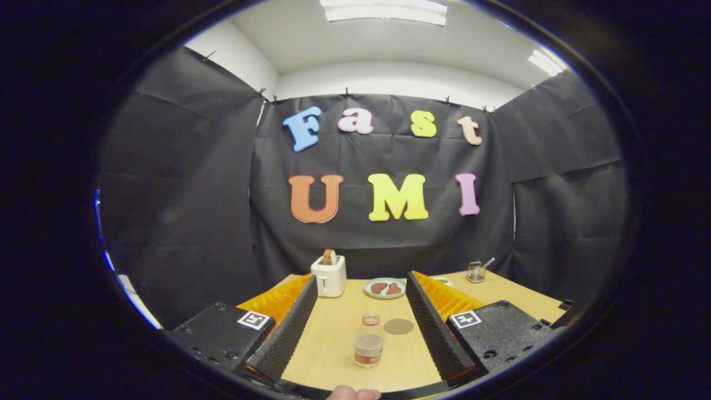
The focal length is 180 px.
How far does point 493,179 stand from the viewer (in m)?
0.966

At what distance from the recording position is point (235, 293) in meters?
0.666

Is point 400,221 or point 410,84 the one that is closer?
point 400,221

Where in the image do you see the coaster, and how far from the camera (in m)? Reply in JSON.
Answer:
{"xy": [398, 326], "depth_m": 0.441}

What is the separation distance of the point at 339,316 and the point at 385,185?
2.571 ft

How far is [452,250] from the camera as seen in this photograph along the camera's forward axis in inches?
36.80

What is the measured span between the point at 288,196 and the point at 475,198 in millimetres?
1154

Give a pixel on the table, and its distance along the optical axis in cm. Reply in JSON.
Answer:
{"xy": [333, 333], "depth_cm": 40.1}

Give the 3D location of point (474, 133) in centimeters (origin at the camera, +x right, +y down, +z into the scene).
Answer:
(81.9, -57.3, 100.3)

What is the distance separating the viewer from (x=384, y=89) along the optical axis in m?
1.151

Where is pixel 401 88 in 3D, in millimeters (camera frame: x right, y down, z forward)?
(338, -1069, 1148)

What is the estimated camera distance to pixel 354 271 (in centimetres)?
93.7

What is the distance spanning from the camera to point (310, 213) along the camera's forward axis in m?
0.966

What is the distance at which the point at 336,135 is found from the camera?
3.394 ft

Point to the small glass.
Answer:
(475,271)

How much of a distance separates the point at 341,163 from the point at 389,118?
48.9cm

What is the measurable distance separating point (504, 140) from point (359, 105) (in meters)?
1.125

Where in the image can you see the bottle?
[368,341]

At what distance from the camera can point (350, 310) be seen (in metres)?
0.568

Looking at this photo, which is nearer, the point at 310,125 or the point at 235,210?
the point at 235,210
